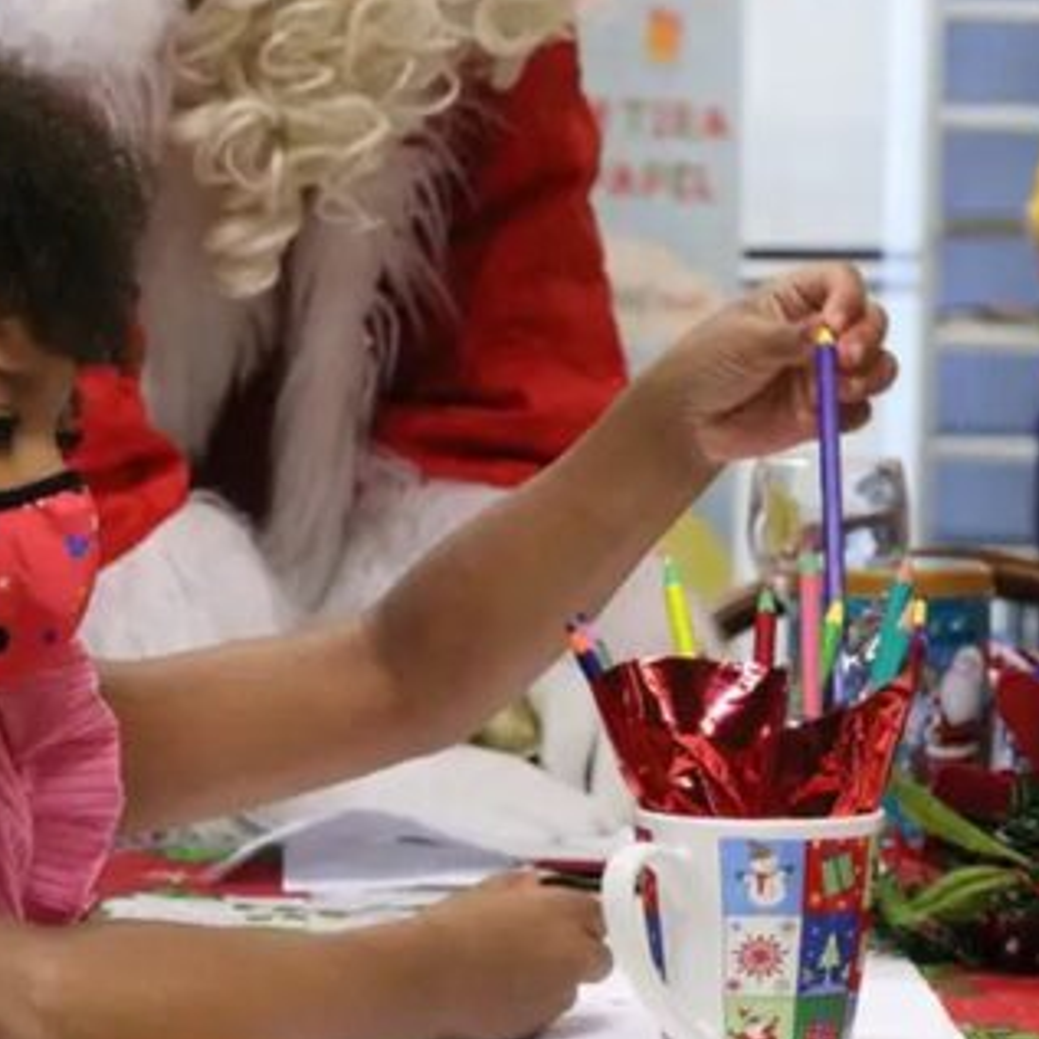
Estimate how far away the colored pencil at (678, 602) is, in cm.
210.8
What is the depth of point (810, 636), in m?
2.171
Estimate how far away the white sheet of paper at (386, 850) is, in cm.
255.8
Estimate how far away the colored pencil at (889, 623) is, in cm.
203.3
